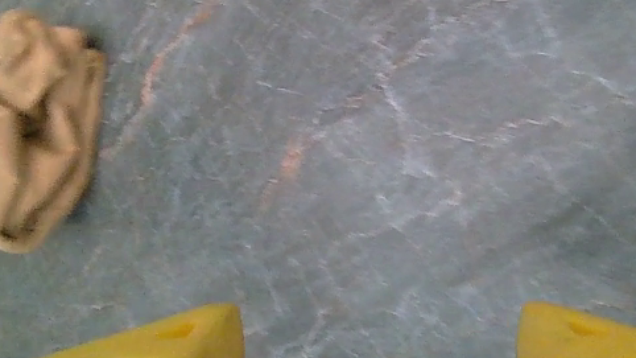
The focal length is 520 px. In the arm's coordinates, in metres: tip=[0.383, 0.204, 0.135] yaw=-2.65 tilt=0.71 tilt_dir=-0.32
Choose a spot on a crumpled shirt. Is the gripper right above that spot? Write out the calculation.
Crumpled shirt: at (23, 131)
Spot straight below the gripper: (536, 237)
Offset right in the image: about -0.289 m
Offset up in the image: about 0.046 m
Image right, in the arm's axes = (cos(yaw), sin(yaw)) = (cos(-2.65), sin(-2.65)) = (-0.882, -0.472)
Image up, in the arm's axes = (-sin(yaw), cos(yaw)) = (0.472, -0.882)
Move = offset right * image right + offset up * image up = -0.289 * (-0.882, -0.472) + 0.046 * (0.472, -0.882) = (0.277, 0.096) m
Goal = tip + move = (0.383, 0.204) + (0.277, 0.096) = (0.660, 0.300) m
Length of the move = sqrt(0.277^2 + 0.096^2) = 0.293 m
Lined up (within 0.02 m)? 0.293 >= 0.02, so no
